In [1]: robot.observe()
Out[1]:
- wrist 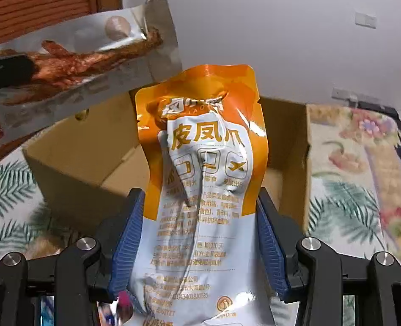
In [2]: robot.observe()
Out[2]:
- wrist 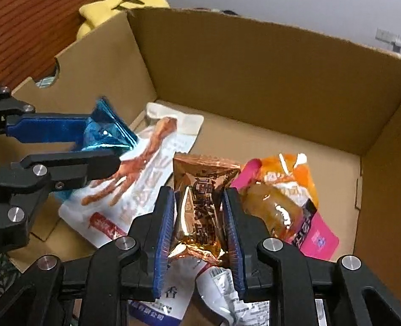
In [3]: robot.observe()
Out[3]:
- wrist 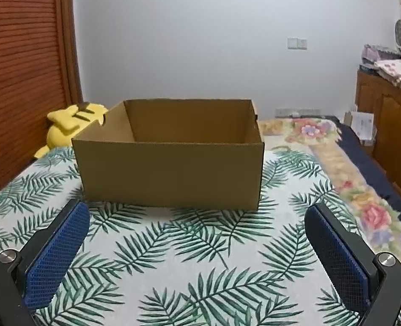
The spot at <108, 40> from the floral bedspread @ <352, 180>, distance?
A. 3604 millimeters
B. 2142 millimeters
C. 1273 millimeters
B.
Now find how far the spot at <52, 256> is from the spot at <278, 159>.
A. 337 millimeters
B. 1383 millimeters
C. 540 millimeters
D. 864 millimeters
C.
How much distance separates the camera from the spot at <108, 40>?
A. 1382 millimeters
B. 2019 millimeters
B.
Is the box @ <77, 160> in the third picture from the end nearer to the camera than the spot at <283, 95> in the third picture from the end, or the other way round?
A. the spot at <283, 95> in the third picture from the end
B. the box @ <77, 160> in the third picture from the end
B.
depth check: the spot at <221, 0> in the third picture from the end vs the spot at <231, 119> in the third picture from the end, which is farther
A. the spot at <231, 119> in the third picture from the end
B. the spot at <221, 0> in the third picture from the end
B.
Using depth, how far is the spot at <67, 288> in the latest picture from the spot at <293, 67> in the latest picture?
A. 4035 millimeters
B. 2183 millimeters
B.
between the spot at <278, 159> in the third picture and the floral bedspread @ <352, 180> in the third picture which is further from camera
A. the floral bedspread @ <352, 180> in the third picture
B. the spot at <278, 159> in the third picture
A.
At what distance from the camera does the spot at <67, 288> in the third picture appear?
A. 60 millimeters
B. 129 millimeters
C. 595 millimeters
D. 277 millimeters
D.
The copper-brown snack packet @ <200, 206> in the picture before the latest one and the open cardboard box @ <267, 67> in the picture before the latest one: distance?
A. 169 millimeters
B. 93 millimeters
A.
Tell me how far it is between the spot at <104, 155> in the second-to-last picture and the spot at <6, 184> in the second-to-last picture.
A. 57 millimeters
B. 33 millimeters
A.
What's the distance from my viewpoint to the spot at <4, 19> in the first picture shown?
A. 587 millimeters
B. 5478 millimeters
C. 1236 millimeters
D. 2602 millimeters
A.
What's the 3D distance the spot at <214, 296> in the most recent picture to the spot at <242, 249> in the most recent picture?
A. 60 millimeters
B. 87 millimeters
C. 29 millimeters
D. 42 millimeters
B.
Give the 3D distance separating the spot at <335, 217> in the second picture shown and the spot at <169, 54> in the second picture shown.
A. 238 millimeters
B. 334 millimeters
A.
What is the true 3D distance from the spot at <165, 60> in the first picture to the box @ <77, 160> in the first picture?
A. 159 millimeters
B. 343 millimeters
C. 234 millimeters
C.
